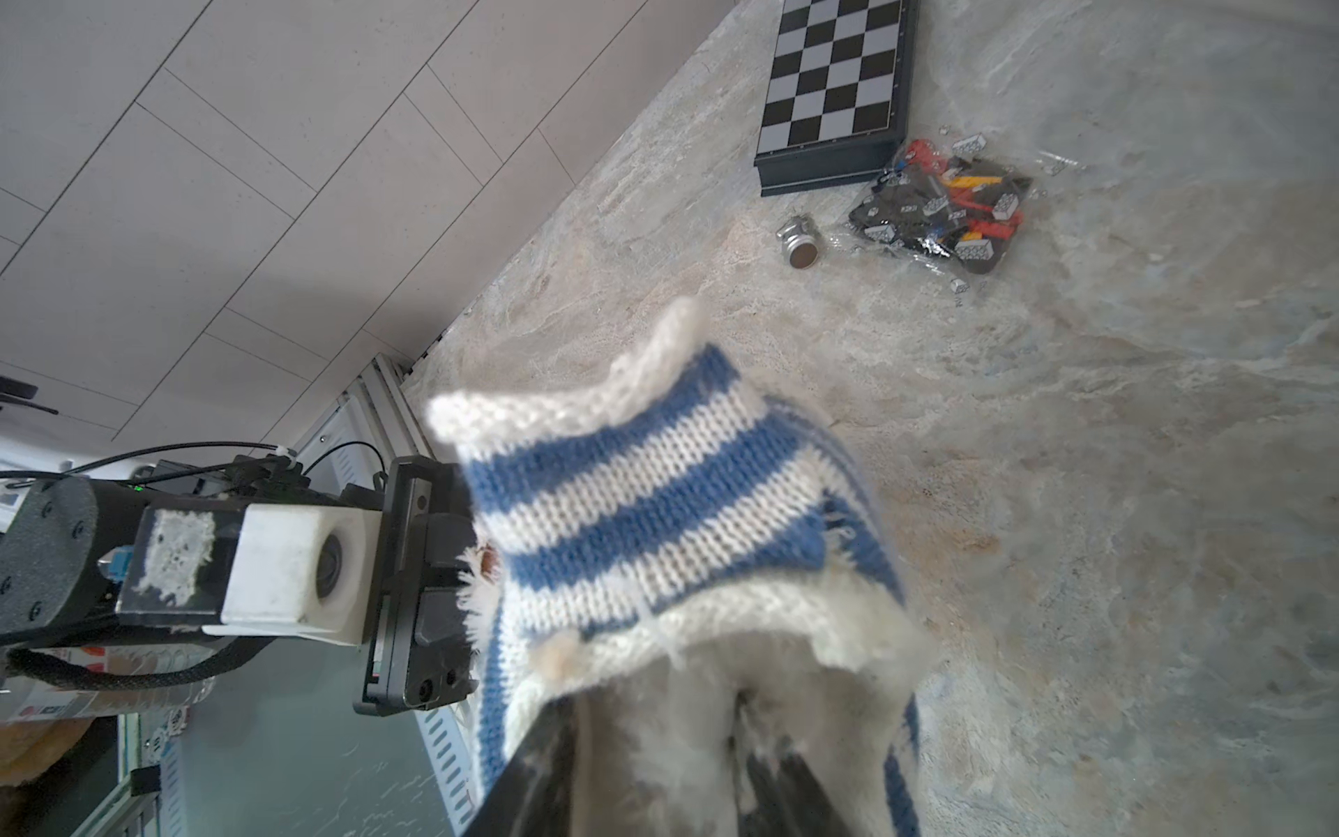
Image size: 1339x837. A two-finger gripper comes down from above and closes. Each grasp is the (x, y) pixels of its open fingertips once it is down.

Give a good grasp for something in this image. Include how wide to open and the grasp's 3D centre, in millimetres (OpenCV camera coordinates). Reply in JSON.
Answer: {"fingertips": [[783, 212], [810, 280]], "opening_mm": 80, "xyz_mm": [139, -175, 430]}

